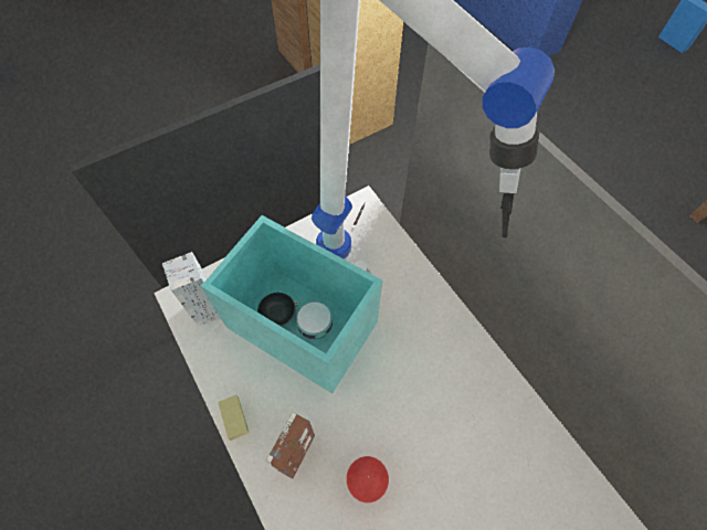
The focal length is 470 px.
**Question:** how far is pixel (264,350) from the bowl at (277,308) in real life
[A] 4.3 inches [B] 2.3 inches
**Answer:** [A]

**Question:** how far is the box at (190,288) from the block at (233,417) in real life
[A] 11.3 inches [B] 22.6 inches
**Answer:** [A]

**Question:** how far is pixel (322,127) from pixel (658,522) in real life
[A] 48.0 inches [B] 85.8 inches [C] 153.2 inches [D] 273.8 inches
**Answer:** [A]

**Question:** how far is pixel (223,311) from pixel (440,203) in real life
[A] 8.8 inches [B] 46.2 inches [C] 15.3 inches [D] 26.6 inches
**Answer:** [D]

**Question:** how far is pixel (73,310) from pixel (644,175) in real life
[A] 212.2 inches [B] 454.1 inches [C] 99.2 inches
**Answer:** [C]

